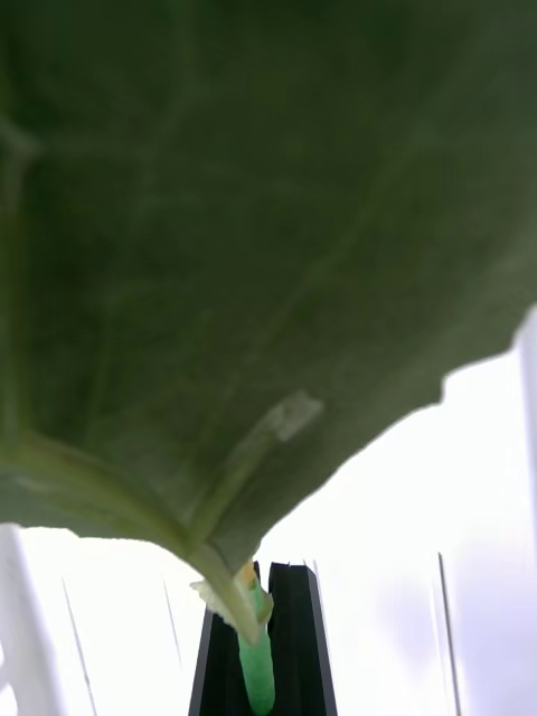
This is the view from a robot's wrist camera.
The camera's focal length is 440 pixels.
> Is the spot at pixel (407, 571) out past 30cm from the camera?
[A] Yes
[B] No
B
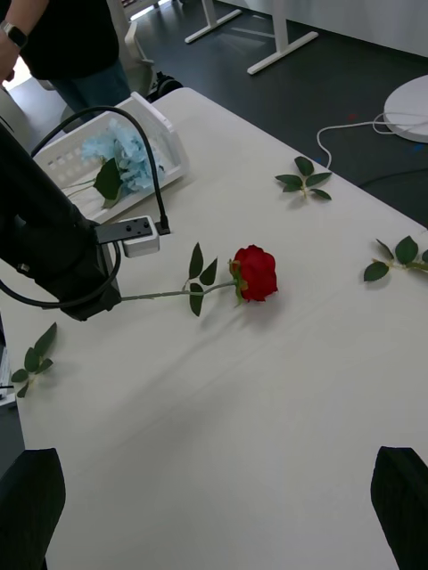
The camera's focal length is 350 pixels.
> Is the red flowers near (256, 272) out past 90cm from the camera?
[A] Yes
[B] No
B
